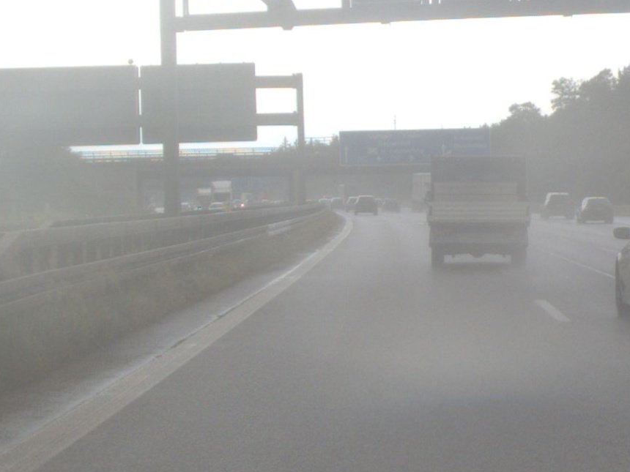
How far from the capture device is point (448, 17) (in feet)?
175

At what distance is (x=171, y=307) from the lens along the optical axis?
3026 centimetres

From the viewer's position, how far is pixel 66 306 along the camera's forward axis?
946 inches

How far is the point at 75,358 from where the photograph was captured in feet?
71.2

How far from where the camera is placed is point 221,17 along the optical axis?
2123 inches

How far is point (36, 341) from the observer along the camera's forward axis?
66.9 feet

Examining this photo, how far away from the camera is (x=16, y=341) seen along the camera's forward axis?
65.9ft

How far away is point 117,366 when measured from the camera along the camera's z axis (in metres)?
21.6

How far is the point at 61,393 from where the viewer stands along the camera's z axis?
19.0 meters

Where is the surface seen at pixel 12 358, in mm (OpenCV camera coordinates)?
(-2351, 948, 19724)
